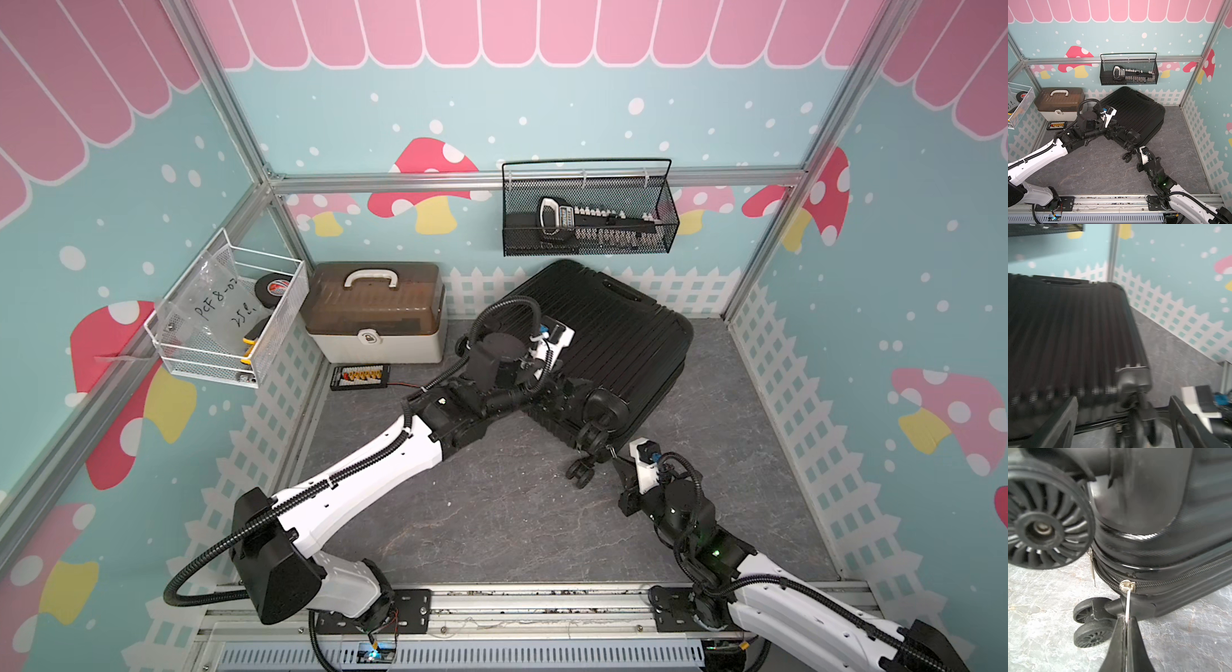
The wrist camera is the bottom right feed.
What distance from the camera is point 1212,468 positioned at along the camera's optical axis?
5.9 cm

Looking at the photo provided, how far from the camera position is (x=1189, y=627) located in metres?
0.186

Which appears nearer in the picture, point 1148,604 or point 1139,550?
point 1139,550

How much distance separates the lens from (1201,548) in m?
0.097

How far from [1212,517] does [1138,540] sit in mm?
51

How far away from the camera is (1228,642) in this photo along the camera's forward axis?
0.168 m

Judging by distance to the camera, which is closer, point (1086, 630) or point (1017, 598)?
point (1086, 630)

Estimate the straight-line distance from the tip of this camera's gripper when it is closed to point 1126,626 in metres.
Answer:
0.010

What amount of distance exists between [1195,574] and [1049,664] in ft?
0.708

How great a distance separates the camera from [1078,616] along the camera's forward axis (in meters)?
0.177

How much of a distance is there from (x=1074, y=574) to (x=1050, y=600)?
0.063m

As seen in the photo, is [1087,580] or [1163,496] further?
[1087,580]

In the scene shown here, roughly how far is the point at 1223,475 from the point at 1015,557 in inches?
4.63

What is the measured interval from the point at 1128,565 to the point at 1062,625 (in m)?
0.180

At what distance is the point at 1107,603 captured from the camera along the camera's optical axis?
0.155 m

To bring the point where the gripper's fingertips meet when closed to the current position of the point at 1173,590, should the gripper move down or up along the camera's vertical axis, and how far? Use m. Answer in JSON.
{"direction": "up", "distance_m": 0.020}

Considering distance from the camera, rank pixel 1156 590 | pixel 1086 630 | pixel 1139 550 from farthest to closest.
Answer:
pixel 1086 630 → pixel 1156 590 → pixel 1139 550

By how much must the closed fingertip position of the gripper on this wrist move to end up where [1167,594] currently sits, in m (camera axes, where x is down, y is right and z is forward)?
(-0.017, 0.041, 0.026)

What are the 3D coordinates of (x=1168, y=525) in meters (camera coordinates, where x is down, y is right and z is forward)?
(-0.019, 0.030, 0.074)

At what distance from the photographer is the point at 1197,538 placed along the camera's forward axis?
0.284ft

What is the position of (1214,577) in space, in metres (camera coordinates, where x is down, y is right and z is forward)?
(0.019, 0.112, 0.144)

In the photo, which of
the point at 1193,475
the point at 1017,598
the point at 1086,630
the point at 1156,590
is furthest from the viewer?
the point at 1017,598

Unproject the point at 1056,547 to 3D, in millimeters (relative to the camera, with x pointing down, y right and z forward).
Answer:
(-6, -33, 67)

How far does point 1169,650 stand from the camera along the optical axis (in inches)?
6.75

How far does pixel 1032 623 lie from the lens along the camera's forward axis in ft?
0.728

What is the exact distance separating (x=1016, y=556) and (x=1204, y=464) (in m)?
0.102

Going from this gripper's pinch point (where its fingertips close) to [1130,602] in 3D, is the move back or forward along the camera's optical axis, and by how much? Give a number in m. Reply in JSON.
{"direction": "forward", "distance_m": 0.021}
